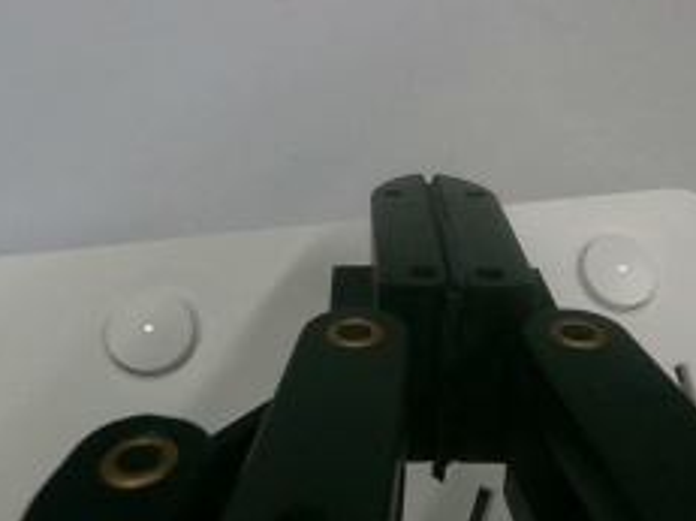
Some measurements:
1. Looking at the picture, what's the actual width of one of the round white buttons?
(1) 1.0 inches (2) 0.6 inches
(2) 0.6 inches
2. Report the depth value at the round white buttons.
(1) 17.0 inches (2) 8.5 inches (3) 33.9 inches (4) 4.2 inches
(4) 4.2 inches
